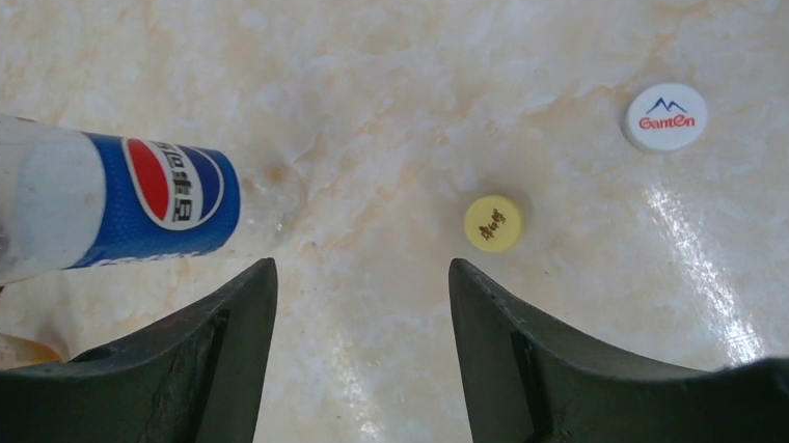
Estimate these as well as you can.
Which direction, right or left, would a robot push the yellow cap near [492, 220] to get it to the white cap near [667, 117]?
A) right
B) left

A

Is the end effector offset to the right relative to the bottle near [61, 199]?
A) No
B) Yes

B

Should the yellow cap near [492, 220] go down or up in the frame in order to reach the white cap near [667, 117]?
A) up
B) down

A

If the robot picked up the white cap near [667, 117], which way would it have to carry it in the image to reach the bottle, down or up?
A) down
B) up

A

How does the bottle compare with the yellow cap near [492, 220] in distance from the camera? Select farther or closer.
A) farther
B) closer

B

